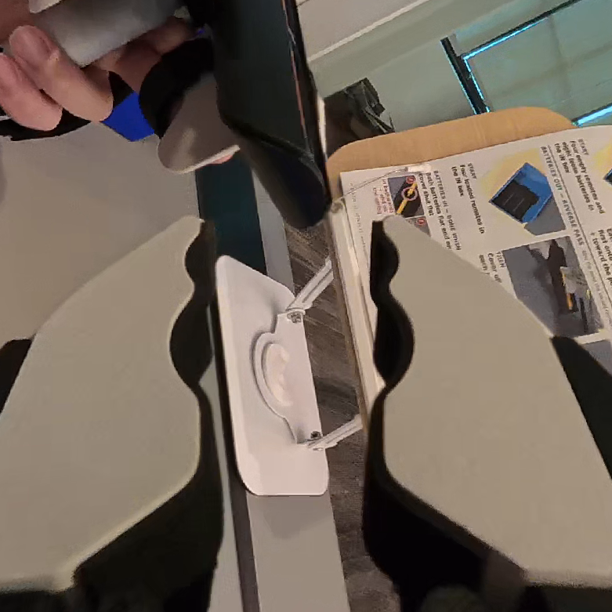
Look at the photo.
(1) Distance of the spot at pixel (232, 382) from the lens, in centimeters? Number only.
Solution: 56.3
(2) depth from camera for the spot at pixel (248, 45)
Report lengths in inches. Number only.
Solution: 6.2
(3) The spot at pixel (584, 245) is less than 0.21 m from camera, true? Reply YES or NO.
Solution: NO
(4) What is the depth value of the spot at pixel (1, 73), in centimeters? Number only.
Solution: 22.4
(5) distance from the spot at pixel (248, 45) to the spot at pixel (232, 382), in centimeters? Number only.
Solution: 43.0
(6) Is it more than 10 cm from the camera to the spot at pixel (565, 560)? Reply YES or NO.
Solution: NO
